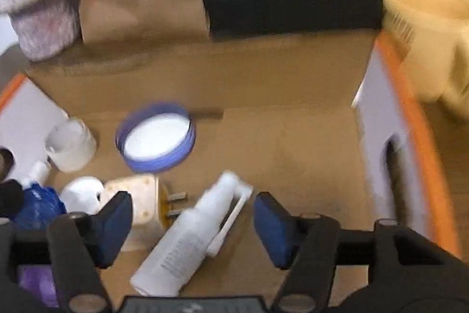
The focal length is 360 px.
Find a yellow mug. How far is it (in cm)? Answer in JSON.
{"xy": [438, 42], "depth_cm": 22.9}
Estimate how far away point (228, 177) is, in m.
0.233
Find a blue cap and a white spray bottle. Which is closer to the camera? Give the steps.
Blue cap: at (40, 208), depth ≈ 23.1 cm
White spray bottle: at (188, 242), depth ≈ 20.0 cm
Comparison: 20.0 < 23.1
Closer: white spray bottle
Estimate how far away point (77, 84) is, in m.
0.328
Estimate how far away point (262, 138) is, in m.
0.282
